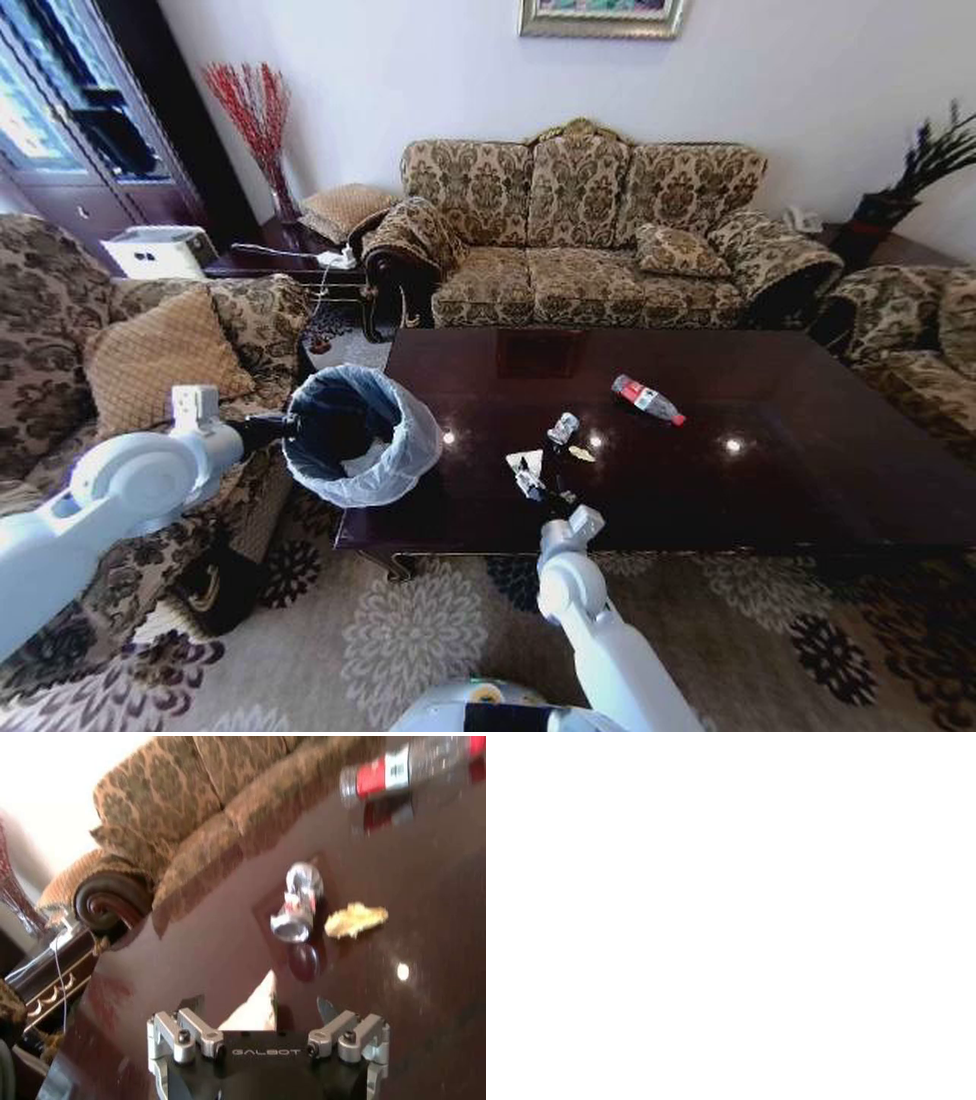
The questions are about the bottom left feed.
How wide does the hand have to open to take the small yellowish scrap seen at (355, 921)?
Approximately 3.8 centimetres
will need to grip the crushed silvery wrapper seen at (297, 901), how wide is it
Approximately 4.6 centimetres
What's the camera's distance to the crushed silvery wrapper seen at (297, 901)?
Approximately 34.3 centimetres
